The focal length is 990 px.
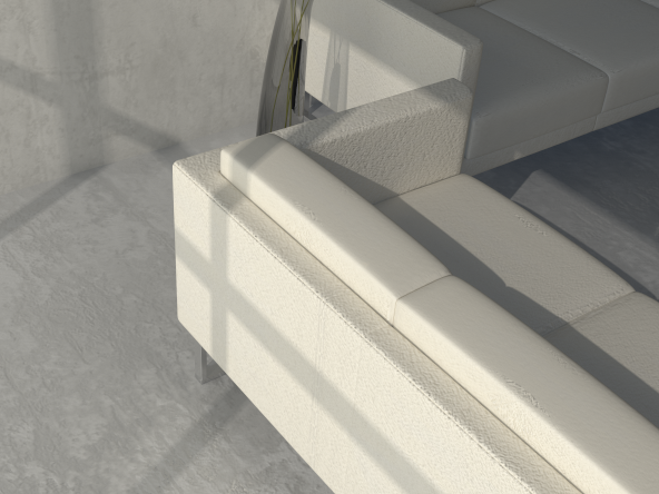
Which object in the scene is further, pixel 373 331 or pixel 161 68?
pixel 161 68

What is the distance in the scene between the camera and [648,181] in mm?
3278

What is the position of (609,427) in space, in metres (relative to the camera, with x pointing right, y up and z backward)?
(0.41, -0.26, -1.43)

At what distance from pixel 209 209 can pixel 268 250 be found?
0.68 feet

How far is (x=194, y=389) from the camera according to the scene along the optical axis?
236 centimetres

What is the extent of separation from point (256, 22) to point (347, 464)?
5.91ft

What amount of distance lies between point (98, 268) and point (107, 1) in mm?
779

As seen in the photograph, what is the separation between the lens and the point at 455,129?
2443 millimetres

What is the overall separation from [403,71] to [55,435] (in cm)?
140

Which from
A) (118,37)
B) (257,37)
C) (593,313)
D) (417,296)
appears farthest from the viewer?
(257,37)

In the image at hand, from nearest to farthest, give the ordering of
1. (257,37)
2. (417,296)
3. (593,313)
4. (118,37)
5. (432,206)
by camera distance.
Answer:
(417,296), (593,313), (432,206), (118,37), (257,37)

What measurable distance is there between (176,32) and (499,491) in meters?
2.02

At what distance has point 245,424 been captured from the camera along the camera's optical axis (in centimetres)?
227

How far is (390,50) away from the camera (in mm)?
2870

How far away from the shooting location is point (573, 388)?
1.49 meters

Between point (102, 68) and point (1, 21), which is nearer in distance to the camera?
point (1, 21)

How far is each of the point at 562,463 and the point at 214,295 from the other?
35.9 inches

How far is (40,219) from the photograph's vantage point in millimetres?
2878

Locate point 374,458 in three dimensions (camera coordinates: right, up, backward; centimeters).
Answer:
(8, -38, -175)

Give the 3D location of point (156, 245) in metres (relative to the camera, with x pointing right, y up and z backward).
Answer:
(-0.49, 0.00, -2.81)

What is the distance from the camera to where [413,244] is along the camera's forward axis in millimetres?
1771

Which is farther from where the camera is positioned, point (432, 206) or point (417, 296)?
point (432, 206)

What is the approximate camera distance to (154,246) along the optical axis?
9.22 feet
